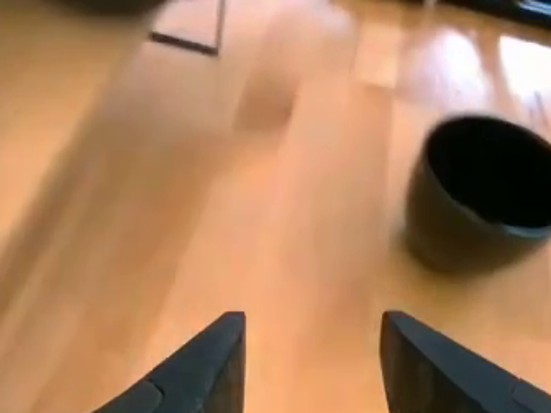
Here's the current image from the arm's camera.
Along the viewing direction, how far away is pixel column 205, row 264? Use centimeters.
37.8 centimeters

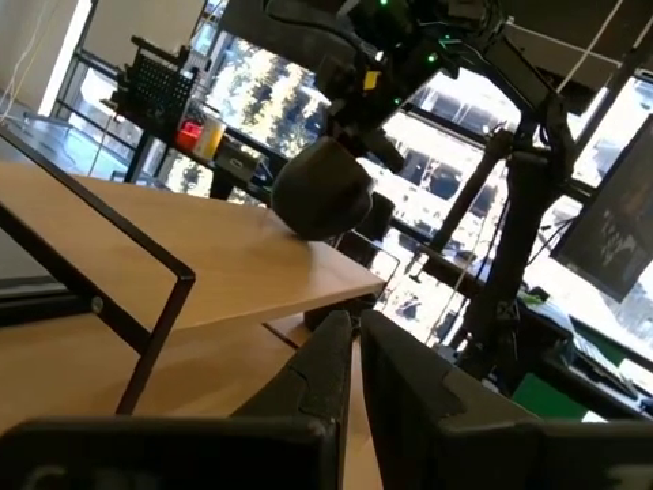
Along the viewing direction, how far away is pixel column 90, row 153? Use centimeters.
340.4 centimeters

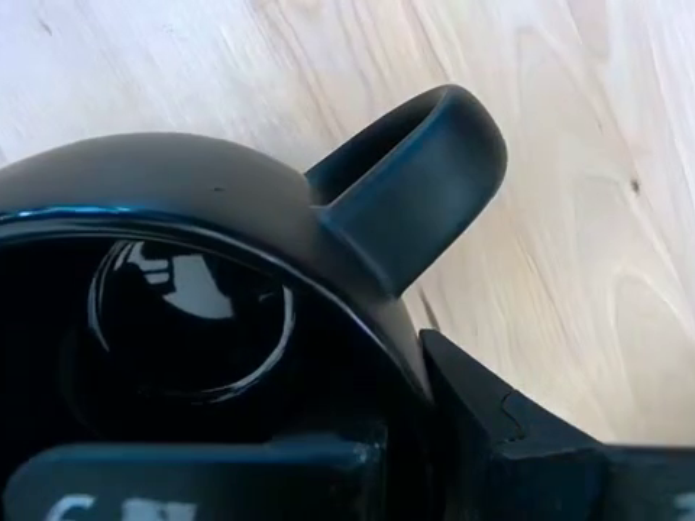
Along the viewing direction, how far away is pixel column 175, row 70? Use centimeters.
15.3 centimeters

